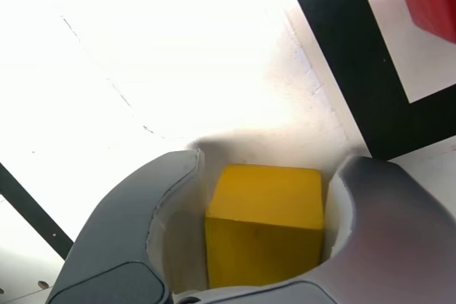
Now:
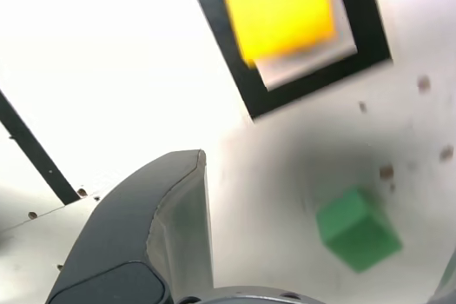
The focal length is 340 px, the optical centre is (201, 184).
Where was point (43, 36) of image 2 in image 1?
[8, 42]
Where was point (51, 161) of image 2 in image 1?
[53, 222]
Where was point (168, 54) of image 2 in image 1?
[211, 52]
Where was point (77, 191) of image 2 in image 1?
hidden
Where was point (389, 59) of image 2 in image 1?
out of view
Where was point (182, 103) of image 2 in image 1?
[242, 136]
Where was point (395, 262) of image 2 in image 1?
out of view
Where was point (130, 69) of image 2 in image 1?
[148, 83]
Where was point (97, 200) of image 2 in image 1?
hidden
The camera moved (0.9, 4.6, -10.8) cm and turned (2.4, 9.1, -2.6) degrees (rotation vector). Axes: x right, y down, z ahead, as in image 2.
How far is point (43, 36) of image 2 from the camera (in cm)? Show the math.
Same point in image 1: (8, 42)
Lens distortion: small
Corrected for the turn = (8, 42) rotated by (-2.4, -9.1, 2.6) degrees = (-59, 33)
Disparity in x = -59 - 43 = -102 px
Pixels from centre = -59 - 201 = -260 px
Depth = (focal length * move right - pixels from centre * move ahead) / disparity = (340 * 0.9 - (-260) * (-10.8)) / (-102) = (306 - 2808) / (-102) = -2502 / (-102) = 24.5 cm
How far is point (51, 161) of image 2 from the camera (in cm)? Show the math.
Same point in image 1: (53, 222)
Lens distortion: small
Corrected for the turn = (53, 222) rotated by (-2.4, -9.1, 2.6) degrees = (-20, 232)
Disparity in x = -20 - 51 = -71 px
Pixels from centre = -20 - 201 = -221 px
Depth = (focal length * move right - pixels from centre * move ahead) / disparity = (340 * 0.9 - (-221) * (-10.8)) / (-71) = (306 - 2386.8) / (-71) = -2080.8 / (-71) = 29.3 cm
